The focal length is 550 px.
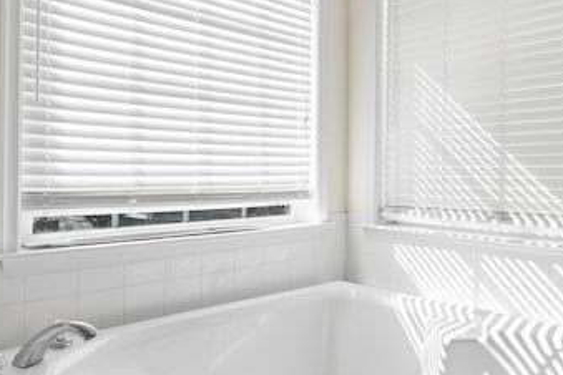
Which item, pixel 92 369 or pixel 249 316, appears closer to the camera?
pixel 92 369

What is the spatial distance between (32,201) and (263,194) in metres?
0.88

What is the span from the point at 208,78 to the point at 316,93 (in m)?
0.58

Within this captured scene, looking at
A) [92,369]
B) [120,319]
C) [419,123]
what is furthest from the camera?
[419,123]

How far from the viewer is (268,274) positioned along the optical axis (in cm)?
231

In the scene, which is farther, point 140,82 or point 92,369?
point 140,82

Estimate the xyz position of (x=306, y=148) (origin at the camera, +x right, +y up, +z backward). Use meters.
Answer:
(0.12, 0.18, -2.50)

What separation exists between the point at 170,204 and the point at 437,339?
3.47 ft

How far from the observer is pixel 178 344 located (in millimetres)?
1825

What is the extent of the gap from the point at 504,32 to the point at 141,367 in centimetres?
171

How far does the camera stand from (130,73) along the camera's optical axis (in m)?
1.91

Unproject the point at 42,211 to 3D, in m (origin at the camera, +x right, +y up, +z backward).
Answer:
(-0.72, -0.07, -1.78)

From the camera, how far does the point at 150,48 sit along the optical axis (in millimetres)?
1968

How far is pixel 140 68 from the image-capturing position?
1.93 m

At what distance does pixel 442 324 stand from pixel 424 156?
29.8 inches

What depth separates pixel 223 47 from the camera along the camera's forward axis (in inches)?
85.2

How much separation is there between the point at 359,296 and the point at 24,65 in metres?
1.41

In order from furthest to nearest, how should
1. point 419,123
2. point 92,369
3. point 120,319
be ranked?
point 419,123
point 120,319
point 92,369

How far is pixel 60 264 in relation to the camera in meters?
1.77

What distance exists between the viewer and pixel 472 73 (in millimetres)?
2084

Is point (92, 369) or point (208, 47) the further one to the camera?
point (208, 47)

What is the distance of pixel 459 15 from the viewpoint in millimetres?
2137

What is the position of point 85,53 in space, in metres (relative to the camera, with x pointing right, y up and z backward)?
(-0.61, 0.43, -1.82)
